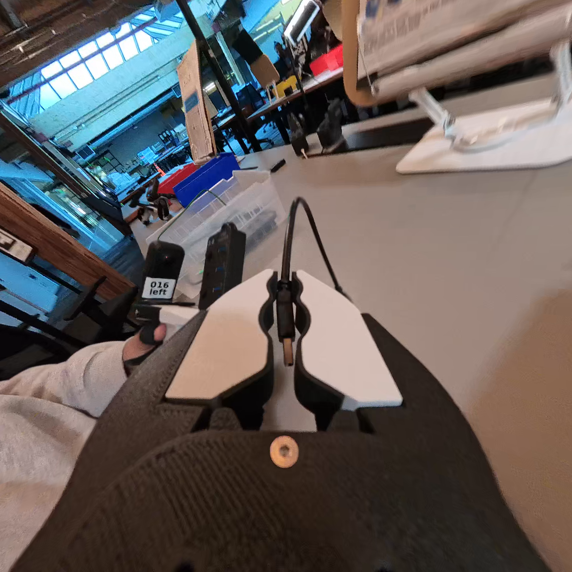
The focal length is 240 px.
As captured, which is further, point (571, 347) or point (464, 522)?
point (571, 347)

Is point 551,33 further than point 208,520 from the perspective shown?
Yes

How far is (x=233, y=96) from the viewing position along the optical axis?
1.49 metres

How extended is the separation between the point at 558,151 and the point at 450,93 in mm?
1908

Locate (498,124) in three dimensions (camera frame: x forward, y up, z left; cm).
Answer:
(36.8, 24.9, -32.6)

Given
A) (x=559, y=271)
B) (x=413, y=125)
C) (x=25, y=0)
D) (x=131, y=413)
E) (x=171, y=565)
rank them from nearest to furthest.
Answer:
(x=171, y=565) < (x=131, y=413) < (x=559, y=271) < (x=413, y=125) < (x=25, y=0)

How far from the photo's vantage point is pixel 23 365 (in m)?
0.92

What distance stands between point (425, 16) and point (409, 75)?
0.05m

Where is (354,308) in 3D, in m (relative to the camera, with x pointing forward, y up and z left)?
(0.099, -0.009, -0.028)

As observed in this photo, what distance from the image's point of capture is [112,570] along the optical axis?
0.120ft

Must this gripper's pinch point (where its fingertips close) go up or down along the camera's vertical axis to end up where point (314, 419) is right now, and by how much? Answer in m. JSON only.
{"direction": "down", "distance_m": 0.128}

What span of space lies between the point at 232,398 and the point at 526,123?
0.51 m

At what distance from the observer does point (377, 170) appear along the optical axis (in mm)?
475

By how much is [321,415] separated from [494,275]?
0.800ft

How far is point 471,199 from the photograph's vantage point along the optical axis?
305mm

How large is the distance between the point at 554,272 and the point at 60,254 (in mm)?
2135

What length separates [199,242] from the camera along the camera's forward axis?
44.1cm

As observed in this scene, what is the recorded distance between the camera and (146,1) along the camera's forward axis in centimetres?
440.7

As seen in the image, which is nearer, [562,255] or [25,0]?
[562,255]

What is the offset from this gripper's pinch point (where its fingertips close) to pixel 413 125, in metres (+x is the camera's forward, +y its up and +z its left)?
(0.379, 0.343, -0.280)

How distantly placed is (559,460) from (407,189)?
1.172 ft

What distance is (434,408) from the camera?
0.06 metres

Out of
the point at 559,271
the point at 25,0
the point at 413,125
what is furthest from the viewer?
the point at 25,0

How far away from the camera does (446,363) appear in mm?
197

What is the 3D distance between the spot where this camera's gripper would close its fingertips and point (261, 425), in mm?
174

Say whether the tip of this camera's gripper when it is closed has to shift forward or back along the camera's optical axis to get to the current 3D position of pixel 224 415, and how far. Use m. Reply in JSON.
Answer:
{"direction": "back", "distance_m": 0.086}

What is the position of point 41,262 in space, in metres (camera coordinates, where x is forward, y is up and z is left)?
(3.107, 0.307, 3.168)
